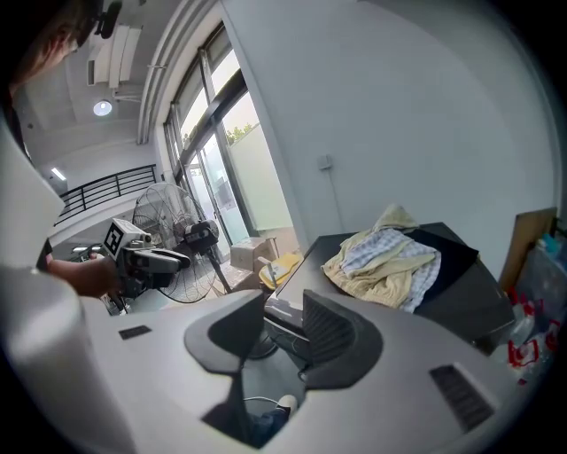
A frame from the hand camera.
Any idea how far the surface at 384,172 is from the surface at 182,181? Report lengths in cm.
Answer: Close to 445.0 cm.
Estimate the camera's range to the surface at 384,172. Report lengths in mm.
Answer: That's 616 mm.
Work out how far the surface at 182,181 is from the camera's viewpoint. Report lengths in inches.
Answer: The surface at 182,181 sits about 127.2 in away.
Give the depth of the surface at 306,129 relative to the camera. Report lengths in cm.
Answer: 76.7 cm, roughly.
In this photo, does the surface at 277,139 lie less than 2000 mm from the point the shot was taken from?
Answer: Yes.
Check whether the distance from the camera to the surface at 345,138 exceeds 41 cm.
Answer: Yes.
